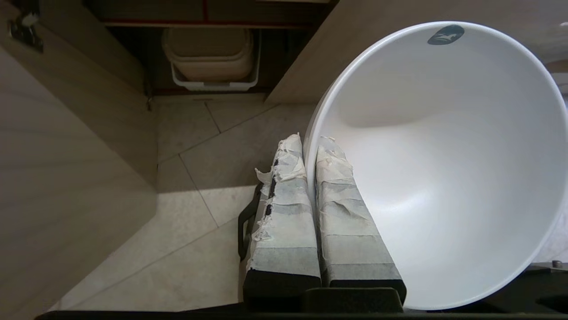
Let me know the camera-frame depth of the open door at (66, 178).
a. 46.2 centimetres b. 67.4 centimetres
a.
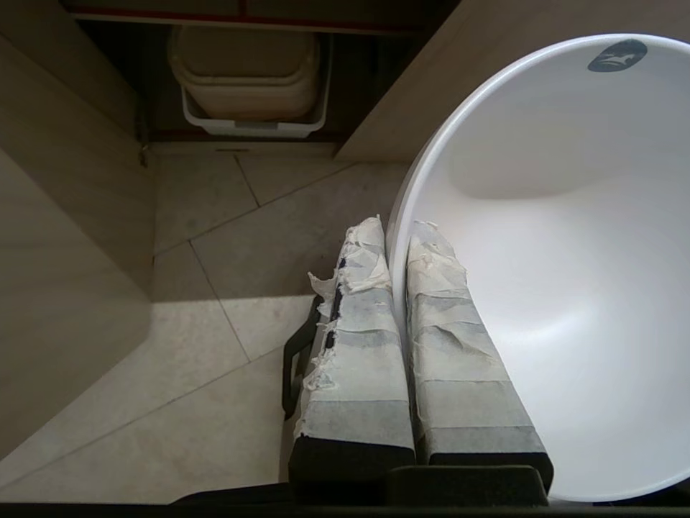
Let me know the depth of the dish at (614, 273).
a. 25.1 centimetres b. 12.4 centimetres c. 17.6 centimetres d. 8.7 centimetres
c.
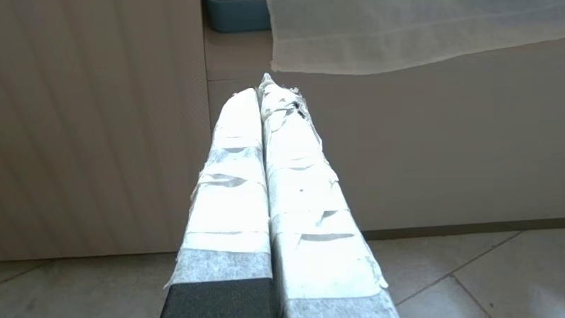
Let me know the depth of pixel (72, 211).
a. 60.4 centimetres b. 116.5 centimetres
a.
